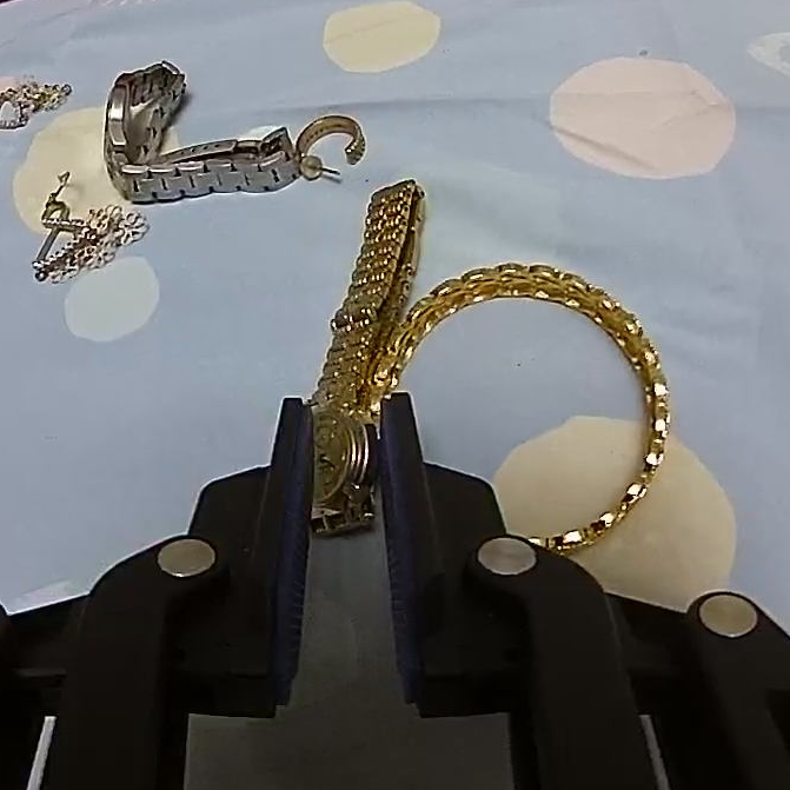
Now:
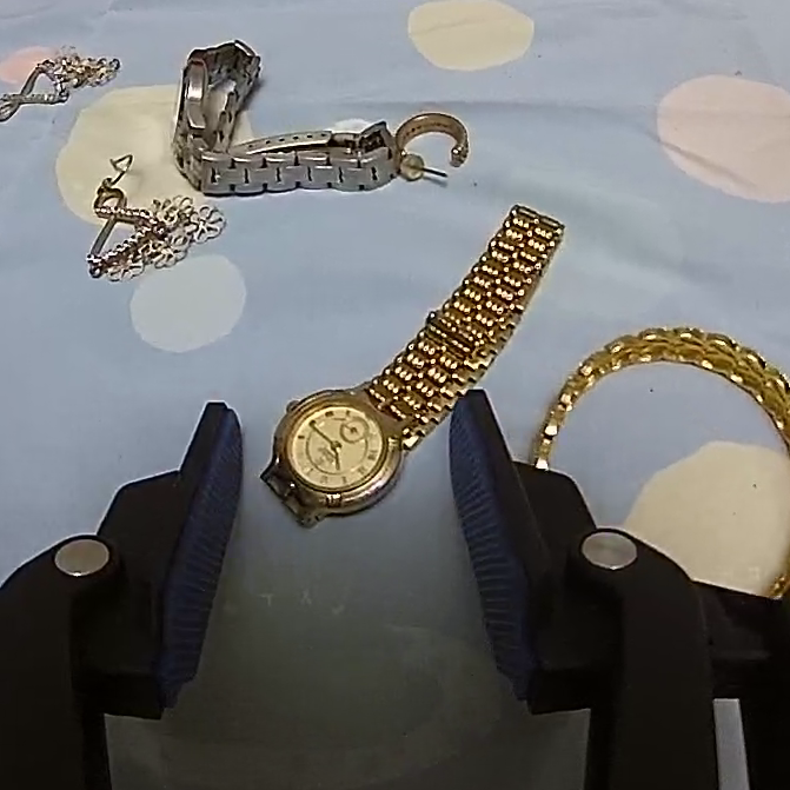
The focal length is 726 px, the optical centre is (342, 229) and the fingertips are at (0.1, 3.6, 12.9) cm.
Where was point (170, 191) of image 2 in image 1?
[103, 201]
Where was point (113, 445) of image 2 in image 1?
[52, 426]
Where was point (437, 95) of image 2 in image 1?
[344, 98]
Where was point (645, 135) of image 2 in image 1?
[539, 122]
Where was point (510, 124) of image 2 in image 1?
[409, 120]
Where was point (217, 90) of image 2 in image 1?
[143, 108]
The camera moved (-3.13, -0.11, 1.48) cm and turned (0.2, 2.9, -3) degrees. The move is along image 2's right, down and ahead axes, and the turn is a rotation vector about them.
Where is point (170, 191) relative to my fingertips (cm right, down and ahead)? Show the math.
Match in image 1: (103, 201)
Lens distortion: small
Without the rotation = (103, 201) rotated by (-0.2, -2.9, 3) degrees = (63, 189)
Shift in x = 63 - 170 = -107 px
Pixels from centre = 63 - 342 = -279 px
Depth = (focal length * move right - pixels from centre * move ahead) / shift = (726 * (-3.13) - (-279) * 1.48) / (-107) = (-2272.38 - (-412.92)) / (-107) = -1859.46 / (-107) = 17.4 cm
Right of the camera = (x - centre x) * depth / focal length = (170 - 342) * 17.4 / 726 = -4.1 cm
Down from the camera = (y - centre y) * depth / focal length = (191 - 229) * 17.4 / 726 = -0.9 cm
Offset = (right, down, depth) - fingertips = (-4.1, -0.9, 17.4) - (0.1, 3.6, 12.9) = (-4.2, -4.5, 4.5) cm
Between the fingers? no
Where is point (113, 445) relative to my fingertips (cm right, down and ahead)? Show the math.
Match in image 1: (52, 426)
Lens distortion: too large to triangulate
Depth ~ 13.0 cm
Right of the camera ~ -4.4 cm
Down from the camera ~ 4.2 cm
Offset = (right, down, depth) - fingertips = (-4.4, 4.2, 13.0) - (0.1, 3.6, 12.9) = (-4.5, 0.6, 0.1) cm
Between the fingers? maybe
